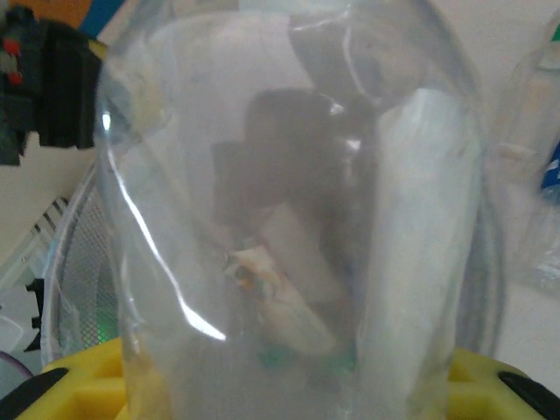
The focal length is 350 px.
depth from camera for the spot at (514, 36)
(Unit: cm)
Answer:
~44.0 centimeters
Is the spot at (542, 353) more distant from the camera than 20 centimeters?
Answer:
Yes
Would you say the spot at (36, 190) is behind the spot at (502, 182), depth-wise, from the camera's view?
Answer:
Yes
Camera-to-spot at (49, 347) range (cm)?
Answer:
~20.7 centimeters
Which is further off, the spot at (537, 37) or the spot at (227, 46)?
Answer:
The spot at (537, 37)
